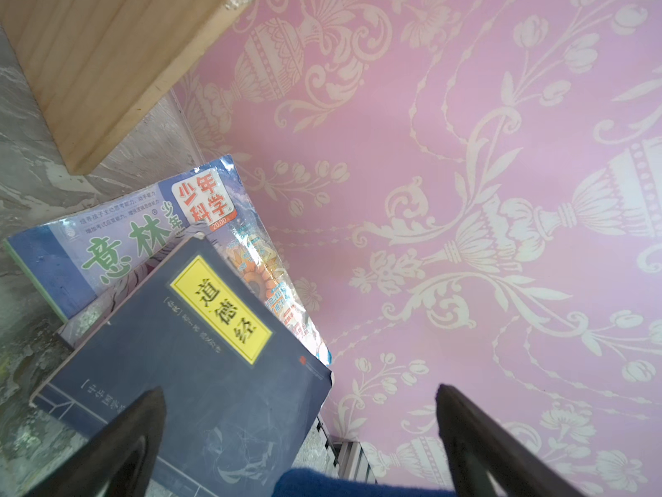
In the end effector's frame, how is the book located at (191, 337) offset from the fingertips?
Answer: 8.3 cm to the left, then 6.8 cm down, then 9.7 cm forward
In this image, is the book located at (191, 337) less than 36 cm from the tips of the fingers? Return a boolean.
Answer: True
